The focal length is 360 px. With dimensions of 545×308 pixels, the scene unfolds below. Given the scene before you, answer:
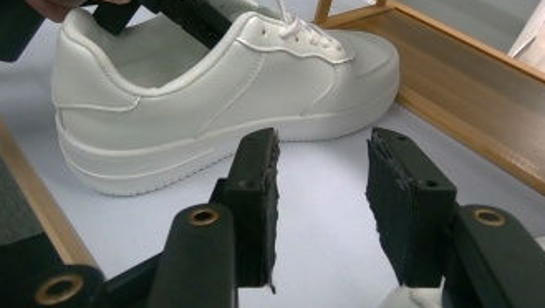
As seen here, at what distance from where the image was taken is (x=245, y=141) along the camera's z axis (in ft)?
0.326

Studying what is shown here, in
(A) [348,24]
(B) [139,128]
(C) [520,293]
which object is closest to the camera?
(C) [520,293]

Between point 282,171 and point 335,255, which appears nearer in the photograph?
point 335,255

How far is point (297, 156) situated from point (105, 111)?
0.466ft

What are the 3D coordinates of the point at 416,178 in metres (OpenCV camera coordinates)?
(0.031, 0.005, 0.076)

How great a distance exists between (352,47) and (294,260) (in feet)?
0.570

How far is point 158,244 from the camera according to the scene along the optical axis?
22.0 centimetres

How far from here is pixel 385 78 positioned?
0.294 meters

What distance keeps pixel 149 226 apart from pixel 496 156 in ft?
0.935

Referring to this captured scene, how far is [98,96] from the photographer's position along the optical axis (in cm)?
19.0

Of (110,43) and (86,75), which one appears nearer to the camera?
(86,75)

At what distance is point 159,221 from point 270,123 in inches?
3.89

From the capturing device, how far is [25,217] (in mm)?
987

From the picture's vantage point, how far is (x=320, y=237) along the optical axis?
23.5 cm

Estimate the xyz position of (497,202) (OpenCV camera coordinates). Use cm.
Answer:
(17.8, 3.9, 27.5)

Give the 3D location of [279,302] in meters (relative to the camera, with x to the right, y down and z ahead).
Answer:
(0.004, 0.082, 0.203)

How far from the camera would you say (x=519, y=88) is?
0.403 meters

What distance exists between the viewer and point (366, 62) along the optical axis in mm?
284

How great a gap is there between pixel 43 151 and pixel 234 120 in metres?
0.137

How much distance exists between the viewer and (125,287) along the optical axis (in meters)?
0.065

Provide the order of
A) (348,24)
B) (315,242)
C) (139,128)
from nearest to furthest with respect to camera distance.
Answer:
(139,128) → (315,242) → (348,24)

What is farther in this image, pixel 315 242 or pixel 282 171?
pixel 282 171

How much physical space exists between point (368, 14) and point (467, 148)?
255 millimetres
